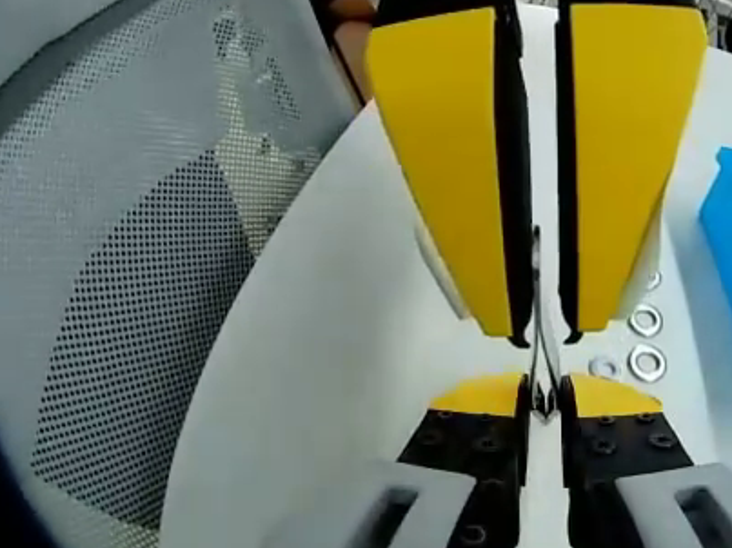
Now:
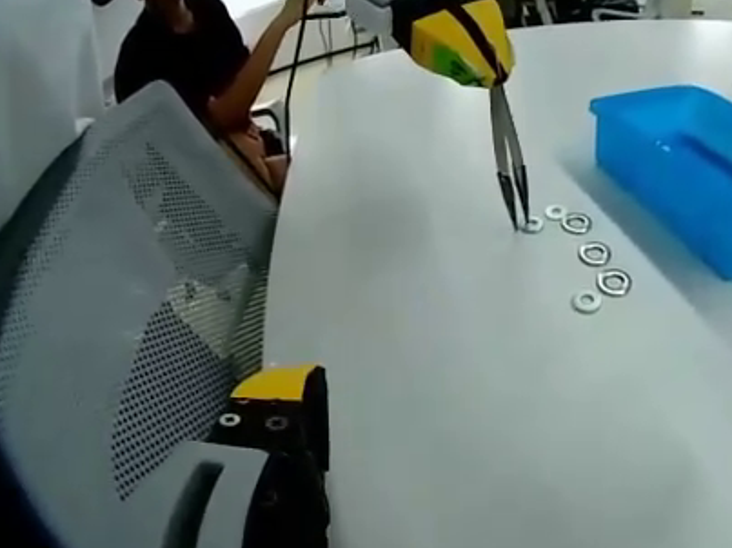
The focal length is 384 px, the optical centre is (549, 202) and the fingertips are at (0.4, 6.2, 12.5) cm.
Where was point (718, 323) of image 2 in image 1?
[727, 460]
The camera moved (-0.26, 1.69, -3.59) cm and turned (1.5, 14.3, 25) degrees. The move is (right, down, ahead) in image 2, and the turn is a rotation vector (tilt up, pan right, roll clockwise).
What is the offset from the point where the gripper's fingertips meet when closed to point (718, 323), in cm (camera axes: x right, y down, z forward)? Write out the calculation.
Match in image 1: (727, 460)
Lens distortion: too large to triangulate
Depth ~ 18.2 cm
Right of the camera ~ 9.0 cm
Down from the camera ~ 6.5 cm
Offset = (right, down, depth) - fingertips = (9.0, 6.5, 18.2) - (0.4, 6.2, 12.5) = (8.6, 0.3, 5.7) cm
Would the fingertips close on that exact spot? no
